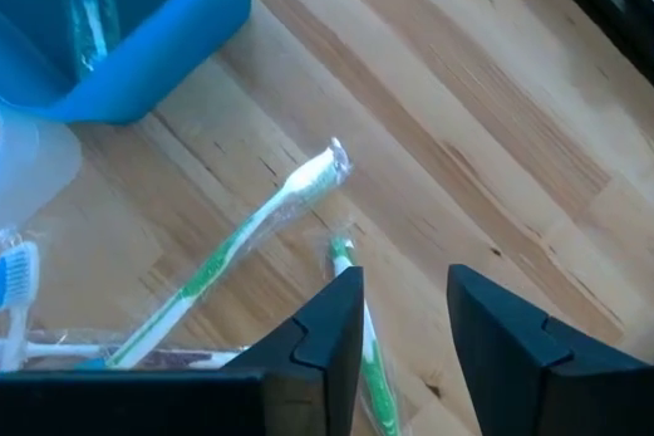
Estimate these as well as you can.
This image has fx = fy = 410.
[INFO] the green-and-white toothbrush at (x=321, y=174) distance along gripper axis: 5.1 in.
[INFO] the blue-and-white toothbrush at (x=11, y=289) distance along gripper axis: 3.7 in.
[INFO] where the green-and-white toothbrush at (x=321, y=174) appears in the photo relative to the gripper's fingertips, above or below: Above.
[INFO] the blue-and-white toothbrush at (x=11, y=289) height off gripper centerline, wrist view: 2.5 in down.
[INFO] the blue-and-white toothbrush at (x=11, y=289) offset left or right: 8.2 in to the left.
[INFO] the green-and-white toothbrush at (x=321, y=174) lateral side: Left.
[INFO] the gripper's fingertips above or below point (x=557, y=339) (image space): Above.
